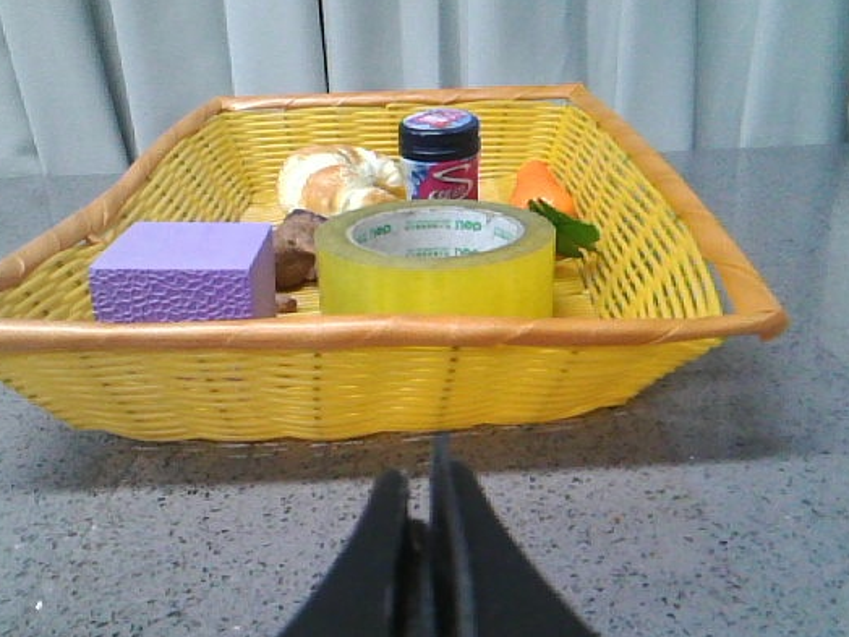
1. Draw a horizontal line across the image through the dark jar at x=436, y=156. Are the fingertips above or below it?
Below
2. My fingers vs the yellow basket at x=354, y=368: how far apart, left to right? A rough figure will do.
1 inch left
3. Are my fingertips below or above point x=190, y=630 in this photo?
Above
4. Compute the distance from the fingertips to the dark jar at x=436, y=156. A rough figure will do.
Approx. 14 inches
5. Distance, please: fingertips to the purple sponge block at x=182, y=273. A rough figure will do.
Approx. 8 inches
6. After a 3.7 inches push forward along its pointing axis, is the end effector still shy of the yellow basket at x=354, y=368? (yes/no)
Yes
